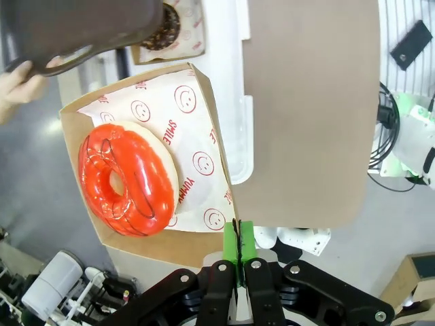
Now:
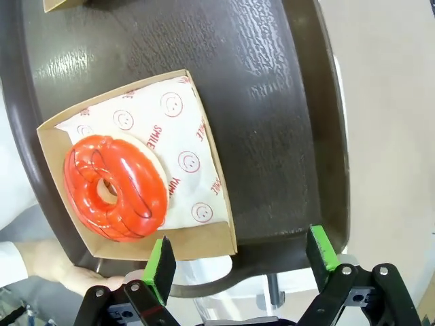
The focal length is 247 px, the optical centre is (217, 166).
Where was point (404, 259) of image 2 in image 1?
[332, 182]
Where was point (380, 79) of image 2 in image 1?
out of view
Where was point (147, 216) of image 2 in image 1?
moved
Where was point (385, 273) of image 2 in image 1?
on the gripper
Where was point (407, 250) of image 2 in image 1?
[336, 171]
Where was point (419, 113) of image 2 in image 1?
[342, 17]
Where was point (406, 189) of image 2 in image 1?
[329, 91]
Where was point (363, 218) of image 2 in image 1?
[277, 111]
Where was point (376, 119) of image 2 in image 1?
[289, 12]
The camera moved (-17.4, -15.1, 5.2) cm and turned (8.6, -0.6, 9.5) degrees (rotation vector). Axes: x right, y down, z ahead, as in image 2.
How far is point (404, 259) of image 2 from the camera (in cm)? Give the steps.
Match in image 1: (332, 182)
Lens distortion: too large to triangulate
Estimated depth ≈ 42.4 cm
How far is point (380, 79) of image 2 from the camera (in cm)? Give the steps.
Match in image 1: out of view, so can't triangulate
Estimated depth ≈ 32.0 cm
